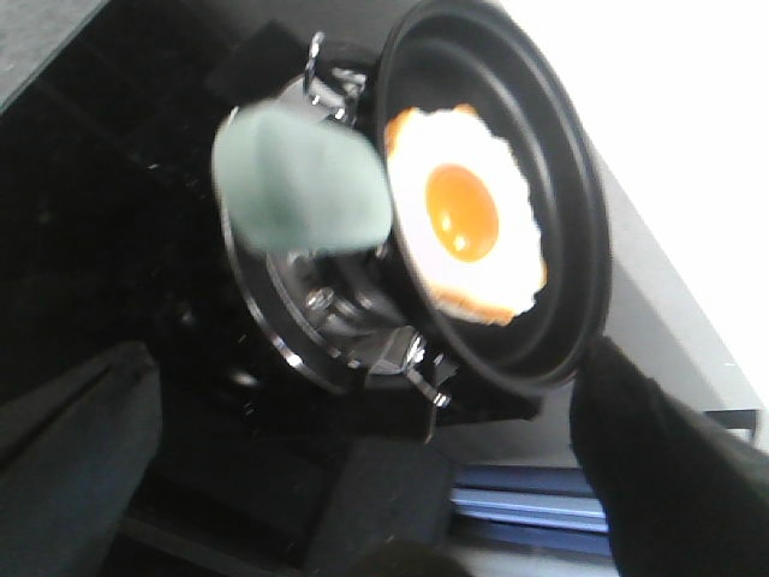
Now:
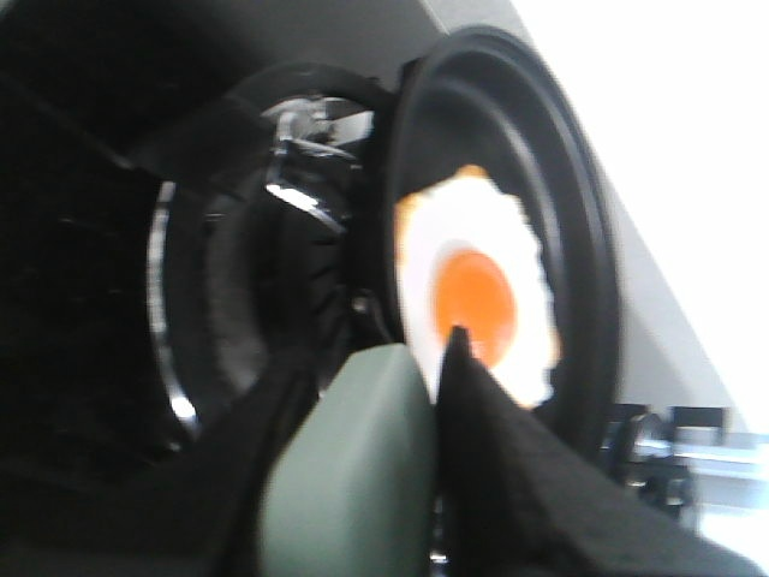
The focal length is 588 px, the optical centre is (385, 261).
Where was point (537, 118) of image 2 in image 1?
[520, 70]
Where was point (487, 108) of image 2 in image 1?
[476, 61]
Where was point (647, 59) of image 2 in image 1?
[639, 64]
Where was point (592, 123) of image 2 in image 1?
[598, 130]
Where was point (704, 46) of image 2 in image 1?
[689, 48]
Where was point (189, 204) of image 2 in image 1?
hidden
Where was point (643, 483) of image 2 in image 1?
hidden
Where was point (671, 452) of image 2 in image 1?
hidden
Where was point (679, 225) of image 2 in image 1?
[693, 231]
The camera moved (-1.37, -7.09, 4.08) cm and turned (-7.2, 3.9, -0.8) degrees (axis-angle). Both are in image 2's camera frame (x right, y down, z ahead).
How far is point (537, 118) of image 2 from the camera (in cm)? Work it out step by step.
Same point in image 1: (520, 70)
Lens distortion: small
Without the rotation = (520, 70) rotated by (7.2, -3.9, 0.8) degrees = (487, -11)
Shift in y = -11 − 118 = -129 px
Pixels from centre = -11 − 261 = -272 px
Depth = (focal length × move down − pixels from centre × move ahead) / shift = (588 × (-7.09) − (-272) × 4.08) / (-129) = (-4168.92 − (-1109.76)) / (-129) = -3059.16 / (-129) = 23.7 cm
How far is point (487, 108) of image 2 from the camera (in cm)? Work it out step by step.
Same point in image 1: (476, 61)
Lens distortion: small
Without the rotation = (476, 61) rotated by (7.2, -3.9, 0.8) degrees = (442, -22)
Shift in y = -22 − 108 = -130 px
Pixels from centre = -22 − 261 = -283 px
Depth = (focal length × move down − pixels from centre × move ahead) / shift = (588 × (-7.09) − (-283) × 4.08) / (-130) = (-4168.92 − (-1154.64)) / (-130) = -3014.28 / (-130) = 23.2 cm
